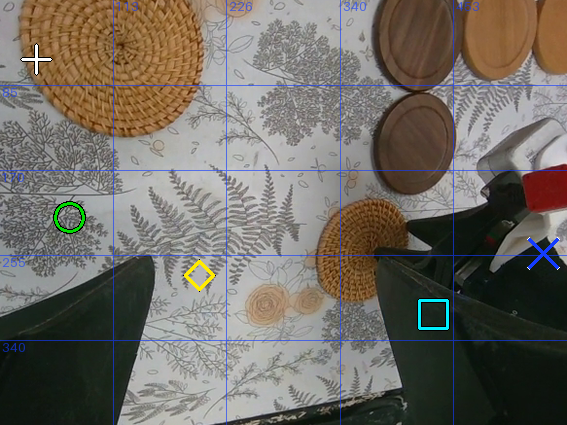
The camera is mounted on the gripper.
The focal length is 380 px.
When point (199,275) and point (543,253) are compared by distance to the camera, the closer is point (543,253).
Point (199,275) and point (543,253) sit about 23.3 centimeters from each other.
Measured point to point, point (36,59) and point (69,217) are 9.9 centimeters apart.
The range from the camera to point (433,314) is 10.1 centimeters.
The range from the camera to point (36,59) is 22.0 centimeters.
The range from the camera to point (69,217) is 25.0 centimeters.
